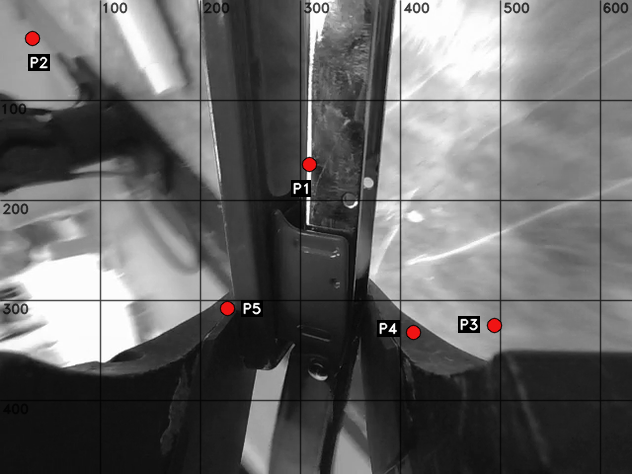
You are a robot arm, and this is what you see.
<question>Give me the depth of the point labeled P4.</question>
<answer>0.089 meters.</answer>
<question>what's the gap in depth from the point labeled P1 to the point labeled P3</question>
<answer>0.109 meters.</answer>
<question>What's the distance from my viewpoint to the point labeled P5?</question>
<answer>0.105 meters.</answer>
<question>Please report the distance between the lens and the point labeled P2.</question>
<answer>0.556 meters.</answer>
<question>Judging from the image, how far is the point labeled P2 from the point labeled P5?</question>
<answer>0.672 meters.</answer>
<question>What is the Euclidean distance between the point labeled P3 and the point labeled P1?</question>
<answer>0.158 meters.</answer>
